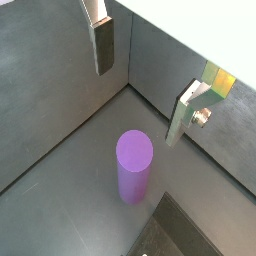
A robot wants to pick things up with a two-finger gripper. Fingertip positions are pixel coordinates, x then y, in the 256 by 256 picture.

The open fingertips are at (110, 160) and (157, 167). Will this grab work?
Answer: Yes

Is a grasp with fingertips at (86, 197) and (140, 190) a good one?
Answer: No

